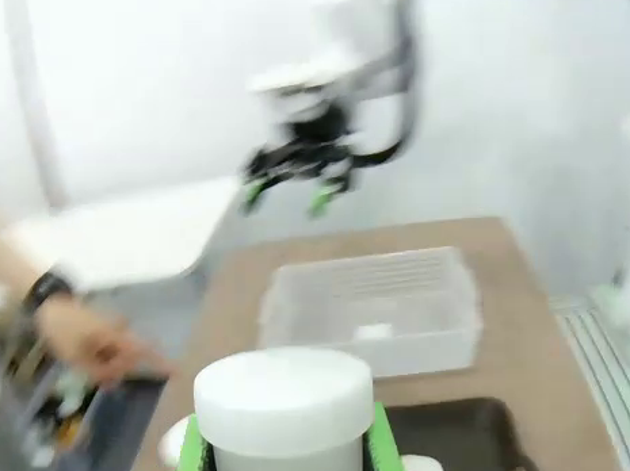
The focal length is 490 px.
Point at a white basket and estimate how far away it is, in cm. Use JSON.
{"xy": [397, 310], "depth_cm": 74.8}
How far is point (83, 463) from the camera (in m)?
1.736
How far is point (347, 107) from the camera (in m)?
0.580
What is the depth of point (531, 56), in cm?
117.9
